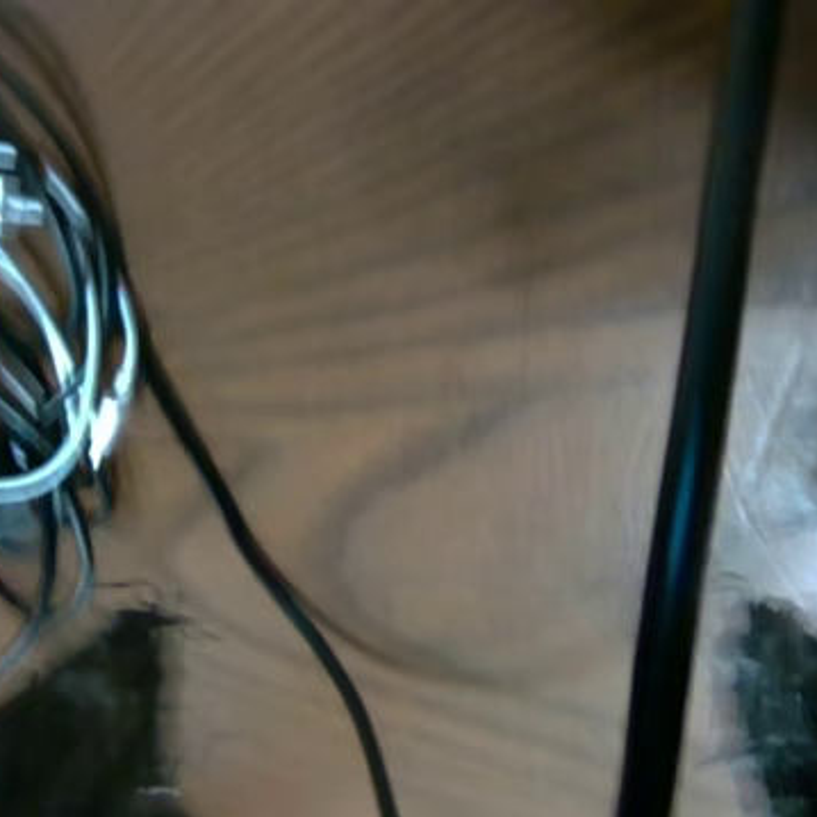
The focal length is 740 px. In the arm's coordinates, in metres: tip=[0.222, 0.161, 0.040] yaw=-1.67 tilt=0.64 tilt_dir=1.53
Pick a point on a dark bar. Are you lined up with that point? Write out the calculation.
Dark bar: pixel (745, 92)
Where the gripper would land, going straight down: (611, 491)
Gap right in the image ≈ 0.011 m
Gap up in the image ≈ 0.067 m
Image right, in the arm's axes = (cos(yaw), sin(yaw)) = (cos(-1.67), sin(-1.67)) = (-0.099, -0.995)
Image up, in the arm's axes = (-sin(yaw), cos(yaw)) = (0.995, -0.099)
Move = gap right · image right + gap up · image up = 0.011 · (-0.099, -0.995) + 0.067 · (0.995, -0.099) = (0.066, -0.018) m
Goal = tip + move = (0.222, 0.161) + (0.066, -0.018) = (0.288, 0.143) m
Distance to move = √(0.066² + (-0.018)²) = 0.068 m
Lined up (within 0.02 m)? 0.068 ≥ 0.02, so no
